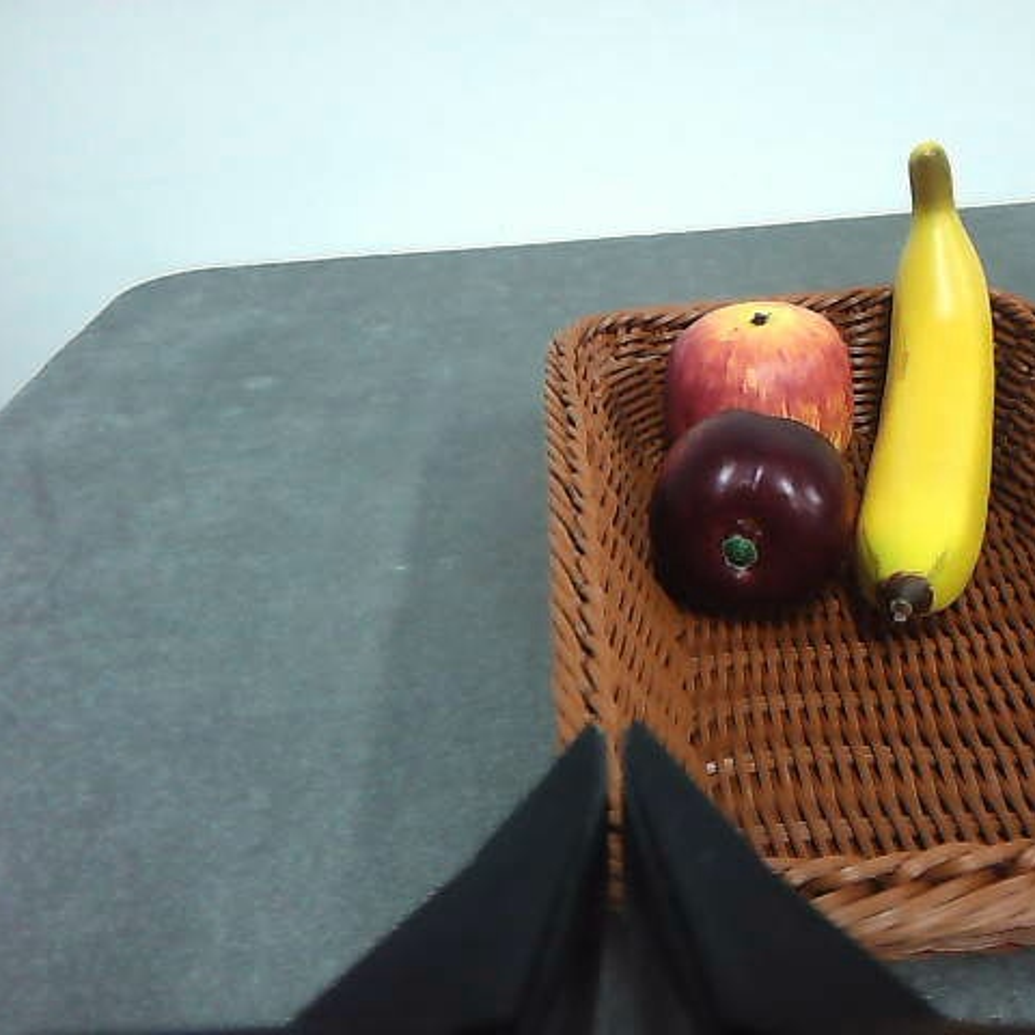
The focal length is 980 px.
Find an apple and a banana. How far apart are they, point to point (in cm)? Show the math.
Apple: at (760, 365), depth ≈ 33.1 cm
Banana: at (932, 389), depth ≈ 34.1 cm
Difference in the image plane ≈ 6.1 cm
Depth difference = 34.1 − 33.1 = 1.0 cm
Total distance = √(difference in the image plane² + depth difference²) = √(6.1² + 1.0²) = 6.2 cm
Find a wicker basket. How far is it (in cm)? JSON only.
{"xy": [1033, 865], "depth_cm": 18.2}
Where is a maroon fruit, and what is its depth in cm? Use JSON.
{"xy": [751, 509], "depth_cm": 29.0}
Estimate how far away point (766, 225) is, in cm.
71.0
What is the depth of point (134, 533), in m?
0.40
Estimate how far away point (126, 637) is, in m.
0.34
